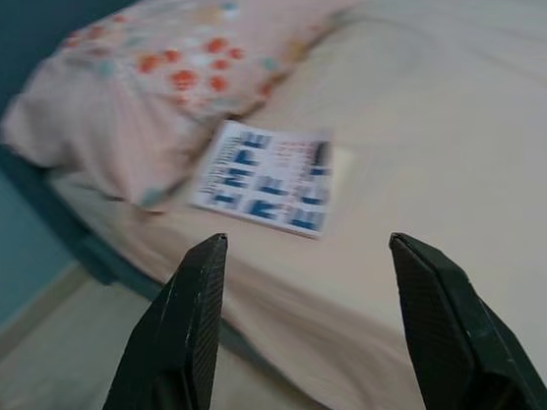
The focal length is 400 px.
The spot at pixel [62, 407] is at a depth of 81.7 cm.
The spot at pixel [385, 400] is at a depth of 42.5 cm.
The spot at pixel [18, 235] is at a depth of 84.3 cm.
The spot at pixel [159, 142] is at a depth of 52.5 cm.
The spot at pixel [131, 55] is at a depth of 56.5 cm.
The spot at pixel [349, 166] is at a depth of 53.5 cm.
